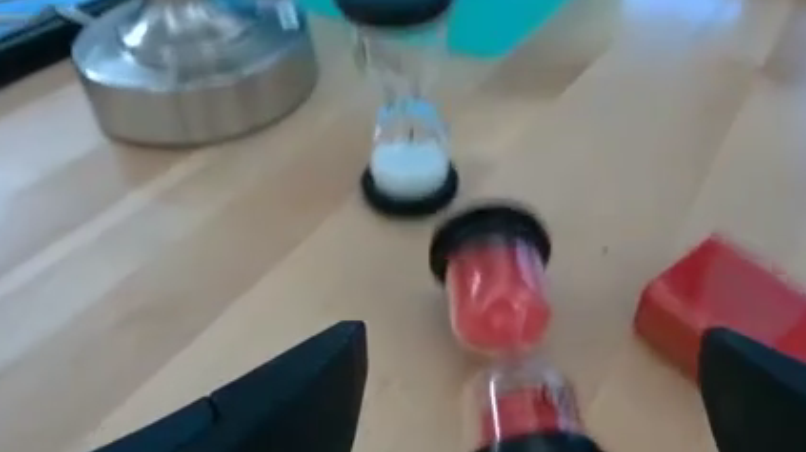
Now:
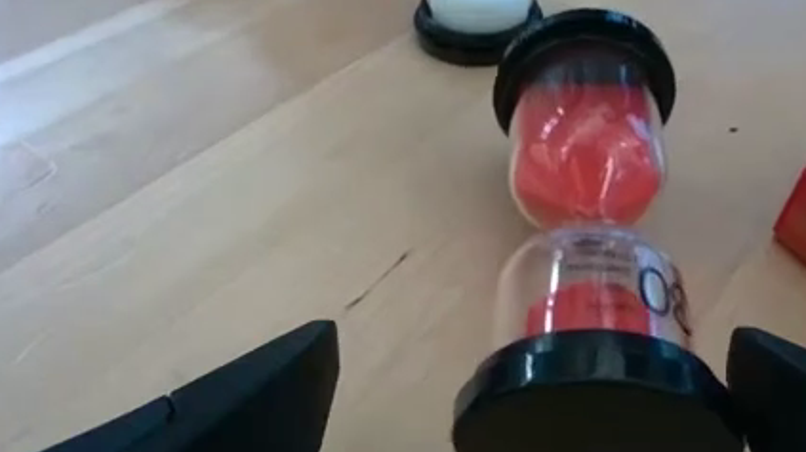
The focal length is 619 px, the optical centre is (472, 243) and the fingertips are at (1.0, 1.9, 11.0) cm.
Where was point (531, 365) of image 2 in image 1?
out of view
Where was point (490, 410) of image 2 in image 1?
out of view
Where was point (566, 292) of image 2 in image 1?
[504, 410]
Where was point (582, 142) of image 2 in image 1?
[496, 298]
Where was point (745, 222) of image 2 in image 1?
[614, 322]
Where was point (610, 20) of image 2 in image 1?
[508, 209]
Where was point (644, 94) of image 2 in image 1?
[532, 255]
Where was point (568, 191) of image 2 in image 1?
[492, 331]
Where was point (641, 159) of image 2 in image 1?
[534, 303]
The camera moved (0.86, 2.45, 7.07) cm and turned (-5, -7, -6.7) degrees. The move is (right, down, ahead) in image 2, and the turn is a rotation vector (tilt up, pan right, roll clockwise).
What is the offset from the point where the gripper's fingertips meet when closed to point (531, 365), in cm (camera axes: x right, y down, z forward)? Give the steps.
Same point in image 1: out of view, so can't triangulate
Depth ≈ 9.0 cm
Right of the camera = (x - centre x) * depth / focal length = (531 - 472) * 9.0 / 619 = 0.9 cm
Down from the camera = (y - centre y) * depth / focal length = (365 - 243) * 9.0 / 619 = 1.8 cm
Offset = (right, down, depth) - fingertips = (0.9, 1.8, 9.0) - (1.0, 1.9, 11.0) = (-0.1, -0.1, -2.0) cm
Between the fingers? yes
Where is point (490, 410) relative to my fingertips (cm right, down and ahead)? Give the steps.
Same point in image 1: out of view, so can't triangulate
Depth ≈ 9.3 cm
Right of the camera = (x - centre x) * depth / focal length = (490 - 472) * 9.3 / 619 = 0.3 cm
Down from the camera = (y - centre y) * depth / focal length = (410 - 243) * 9.3 / 619 = 2.5 cm
Offset = (right, down, depth) - fingertips = (0.3, 2.5, 9.3) - (1.0, 1.9, 11.0) = (-0.7, 0.6, -1.7) cm
Between the fingers? yes
